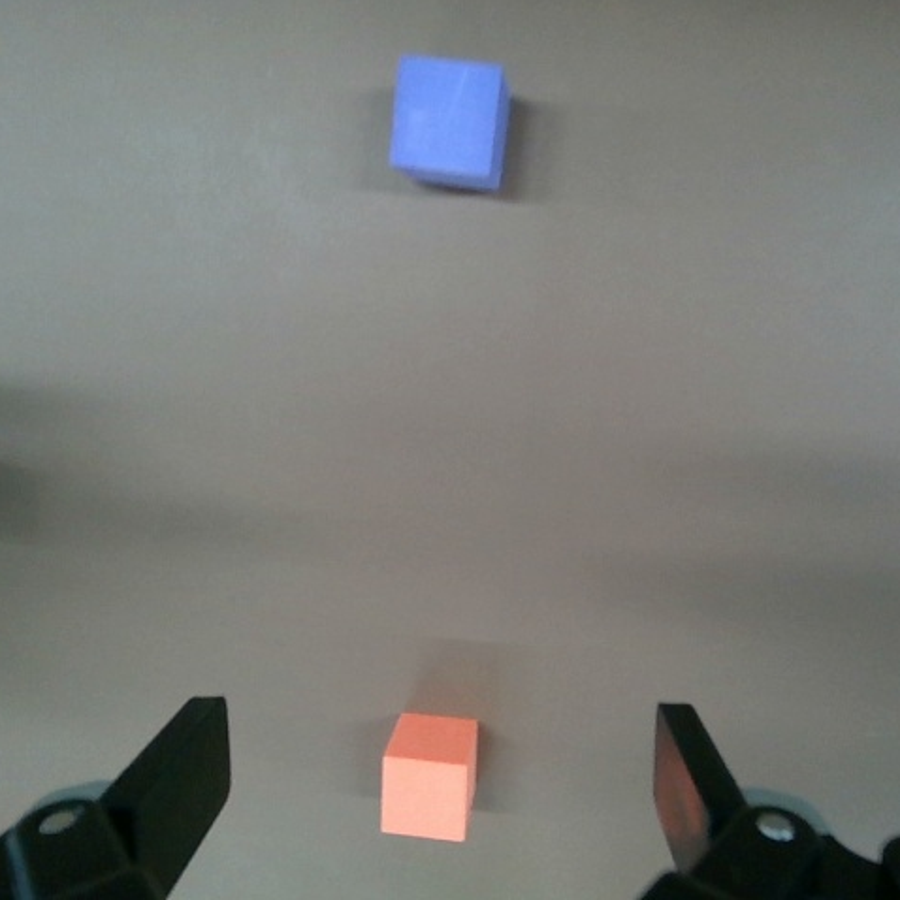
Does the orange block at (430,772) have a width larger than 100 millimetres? no
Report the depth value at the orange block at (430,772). 51.1 centimetres
